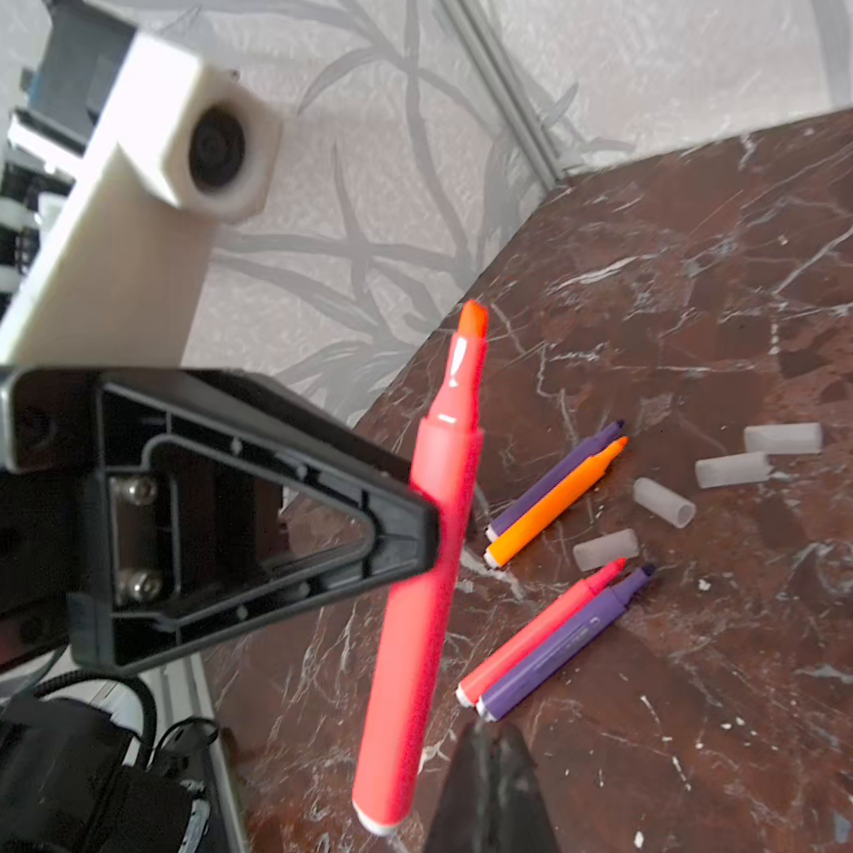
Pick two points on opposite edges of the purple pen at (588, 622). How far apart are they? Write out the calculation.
Physical span ≈ 12.2 cm
Edges: (481, 715), (652, 567)
Apparent span = √((652 - 481)² + (715 - 567)²) = 226 px
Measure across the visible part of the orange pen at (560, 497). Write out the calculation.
Physical span ≈ 12.4 cm
Edges: (488, 563), (626, 438)
Apparent span = √((626 - 488)² + (563 - 438)²) = 186 px
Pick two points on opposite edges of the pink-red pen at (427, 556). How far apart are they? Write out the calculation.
Physical span ≈ 13.1 cm
Edges: (377, 833), (474, 302)
Apparent span = √((474 - 377)² + (833 - 302)²) = 540 px
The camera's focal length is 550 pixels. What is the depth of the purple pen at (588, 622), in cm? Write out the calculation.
Depth = focal length · physical span / apparent span = 550 · 12.2 / 226 = 29.7 cm
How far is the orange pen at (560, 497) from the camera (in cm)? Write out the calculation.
Depth = focal length · physical span / apparent span = 550 · 12.4 / 186 = 36.7 cm
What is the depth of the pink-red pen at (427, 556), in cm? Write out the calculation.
Depth = focal length · physical span / apparent span = 550 · 13.1 / 540 = 13.3 cm
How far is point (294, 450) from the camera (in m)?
0.123
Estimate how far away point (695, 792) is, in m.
0.235
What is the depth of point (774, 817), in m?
0.215
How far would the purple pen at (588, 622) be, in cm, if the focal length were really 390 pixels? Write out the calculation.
Depth = focal length · physical span / apparent span = 390 · 12.2 / 226 = 21.1 cm
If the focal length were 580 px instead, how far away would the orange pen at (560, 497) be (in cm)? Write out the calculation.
Depth = focal length · physical span / apparent span = 580 · 12.4 / 186 = 38.7 cm
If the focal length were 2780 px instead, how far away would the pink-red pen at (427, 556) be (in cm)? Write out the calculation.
Depth = focal length · physical span / apparent span = 2780 · 13.1 / 540 = 67.4 cm
